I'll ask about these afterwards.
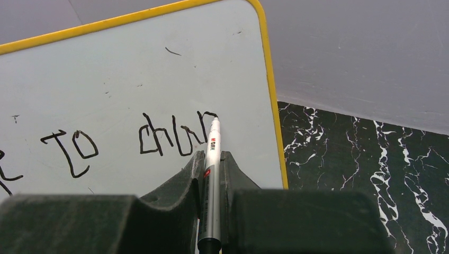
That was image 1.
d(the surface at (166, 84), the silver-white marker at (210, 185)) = 11.6 cm.
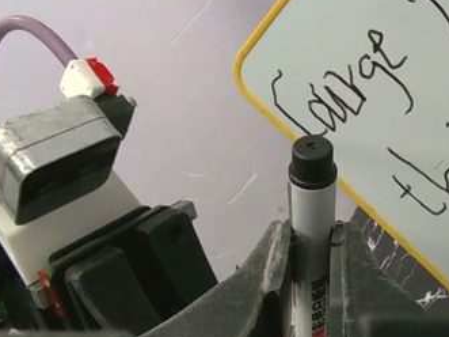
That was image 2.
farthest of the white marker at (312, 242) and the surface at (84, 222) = The surface at (84, 222).
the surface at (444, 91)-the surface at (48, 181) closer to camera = The surface at (48, 181).
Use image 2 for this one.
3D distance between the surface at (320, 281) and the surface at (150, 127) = 68.2 cm.
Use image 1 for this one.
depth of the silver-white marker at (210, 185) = 10.5 cm.
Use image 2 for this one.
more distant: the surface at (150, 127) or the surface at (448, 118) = The surface at (150, 127).
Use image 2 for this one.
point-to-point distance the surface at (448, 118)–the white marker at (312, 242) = 31.8 cm.
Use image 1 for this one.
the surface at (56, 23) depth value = 57.4 cm.
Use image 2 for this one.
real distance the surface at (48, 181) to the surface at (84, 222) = 3.6 cm.
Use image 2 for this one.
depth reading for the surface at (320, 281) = 13.2 cm.
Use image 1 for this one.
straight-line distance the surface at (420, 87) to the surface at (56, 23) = 80.1 cm.
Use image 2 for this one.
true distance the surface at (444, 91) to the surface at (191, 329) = 36.8 cm.
